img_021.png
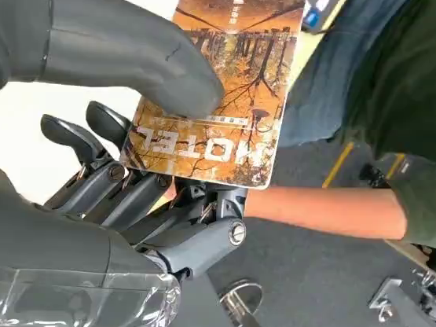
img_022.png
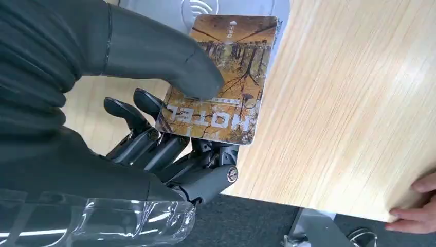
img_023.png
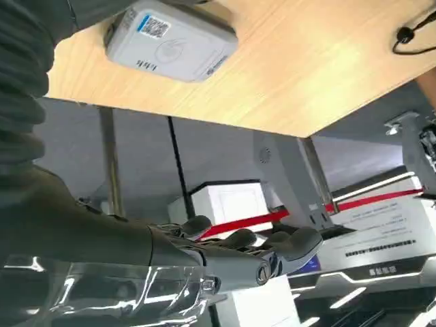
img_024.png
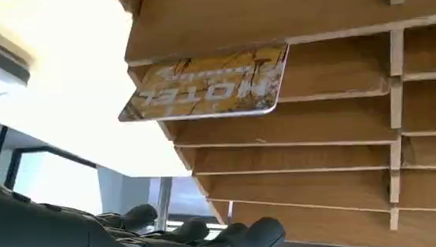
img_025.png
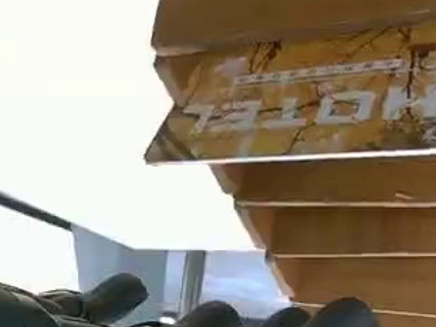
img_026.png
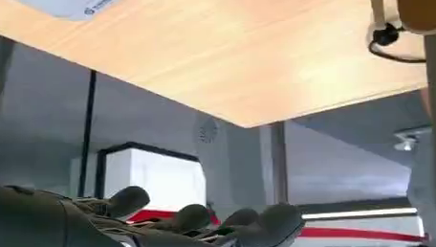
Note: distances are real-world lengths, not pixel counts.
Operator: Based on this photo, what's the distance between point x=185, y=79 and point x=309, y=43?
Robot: 0.17 m
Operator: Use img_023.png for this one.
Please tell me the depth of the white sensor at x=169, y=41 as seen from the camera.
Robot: 0.29 m
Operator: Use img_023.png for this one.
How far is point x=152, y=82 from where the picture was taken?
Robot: 0.38 m
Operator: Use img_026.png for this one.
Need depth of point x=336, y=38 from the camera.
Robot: 0.45 m
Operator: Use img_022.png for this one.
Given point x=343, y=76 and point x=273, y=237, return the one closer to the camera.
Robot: point x=343, y=76
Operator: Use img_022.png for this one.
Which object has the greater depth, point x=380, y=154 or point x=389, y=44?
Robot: point x=380, y=154
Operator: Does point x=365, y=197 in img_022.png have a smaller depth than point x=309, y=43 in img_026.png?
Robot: yes
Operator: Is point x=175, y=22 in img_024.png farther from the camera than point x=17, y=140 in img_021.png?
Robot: no
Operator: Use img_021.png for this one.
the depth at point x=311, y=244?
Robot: 2.03 m
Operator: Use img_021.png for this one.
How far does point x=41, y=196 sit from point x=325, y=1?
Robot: 0.42 m
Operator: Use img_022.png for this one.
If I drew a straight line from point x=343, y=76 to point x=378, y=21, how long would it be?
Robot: 0.07 m
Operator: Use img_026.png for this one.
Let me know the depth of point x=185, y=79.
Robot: 0.54 m
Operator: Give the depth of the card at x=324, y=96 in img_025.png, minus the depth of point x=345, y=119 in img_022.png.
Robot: -0.16 m
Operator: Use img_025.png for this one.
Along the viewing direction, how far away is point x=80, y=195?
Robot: 0.55 m
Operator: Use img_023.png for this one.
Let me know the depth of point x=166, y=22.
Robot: 0.27 m
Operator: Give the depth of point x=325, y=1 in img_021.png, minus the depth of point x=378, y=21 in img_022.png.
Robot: 0.21 m
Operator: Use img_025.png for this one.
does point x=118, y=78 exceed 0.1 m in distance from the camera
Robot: yes
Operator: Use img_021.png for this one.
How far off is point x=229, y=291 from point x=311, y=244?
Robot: 0.58 m
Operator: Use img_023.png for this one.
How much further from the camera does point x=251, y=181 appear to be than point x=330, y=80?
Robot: 3.68 m
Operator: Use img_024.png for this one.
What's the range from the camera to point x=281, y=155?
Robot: 0.17 m
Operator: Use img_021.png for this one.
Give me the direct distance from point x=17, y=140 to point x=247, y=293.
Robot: 1.79 m
